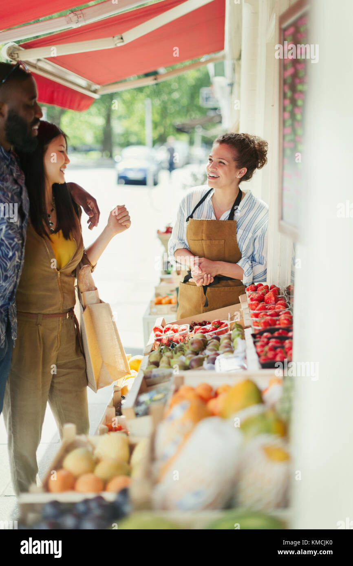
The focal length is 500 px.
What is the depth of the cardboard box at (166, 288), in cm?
577.0
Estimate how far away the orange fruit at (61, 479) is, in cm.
149.0
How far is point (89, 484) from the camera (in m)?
1.478
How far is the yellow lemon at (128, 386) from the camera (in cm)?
308.0
